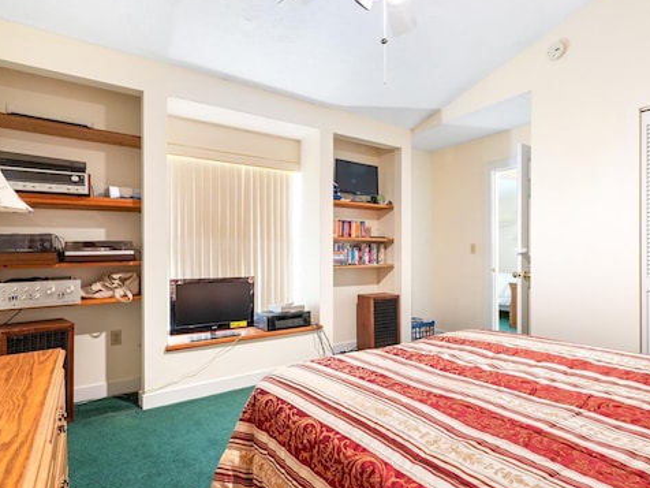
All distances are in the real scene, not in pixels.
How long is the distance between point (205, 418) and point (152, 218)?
4.75 ft

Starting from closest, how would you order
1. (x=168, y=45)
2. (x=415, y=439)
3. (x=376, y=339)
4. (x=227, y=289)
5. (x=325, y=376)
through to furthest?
(x=415, y=439), (x=325, y=376), (x=168, y=45), (x=227, y=289), (x=376, y=339)

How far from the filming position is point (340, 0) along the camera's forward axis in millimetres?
2630

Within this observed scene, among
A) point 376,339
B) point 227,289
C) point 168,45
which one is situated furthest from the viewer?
point 376,339

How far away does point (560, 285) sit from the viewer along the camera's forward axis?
122 inches

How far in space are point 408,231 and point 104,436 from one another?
325 centimetres

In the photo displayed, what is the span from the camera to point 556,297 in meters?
3.13

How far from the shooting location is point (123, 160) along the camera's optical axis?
3.12 metres

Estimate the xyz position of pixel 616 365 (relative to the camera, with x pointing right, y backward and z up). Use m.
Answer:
(1.21, -1.58, -0.51)

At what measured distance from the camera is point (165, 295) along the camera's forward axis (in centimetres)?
295

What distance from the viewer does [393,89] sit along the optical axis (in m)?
3.64

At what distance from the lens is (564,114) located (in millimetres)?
3068

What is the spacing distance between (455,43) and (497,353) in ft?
8.40

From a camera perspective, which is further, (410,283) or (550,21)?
(410,283)

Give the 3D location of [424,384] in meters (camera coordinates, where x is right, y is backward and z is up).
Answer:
(0.35, -1.39, -0.50)

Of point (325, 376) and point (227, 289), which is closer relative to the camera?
point (325, 376)

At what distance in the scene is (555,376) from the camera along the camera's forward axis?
1.45m

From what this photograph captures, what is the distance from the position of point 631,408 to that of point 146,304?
2.80 m

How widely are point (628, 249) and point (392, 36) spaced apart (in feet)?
7.61

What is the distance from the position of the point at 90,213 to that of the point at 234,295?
124 centimetres

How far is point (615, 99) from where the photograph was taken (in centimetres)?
279

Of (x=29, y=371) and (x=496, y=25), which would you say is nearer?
(x=29, y=371)

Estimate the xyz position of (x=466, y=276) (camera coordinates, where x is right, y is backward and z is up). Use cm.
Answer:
(171, -469, -40)
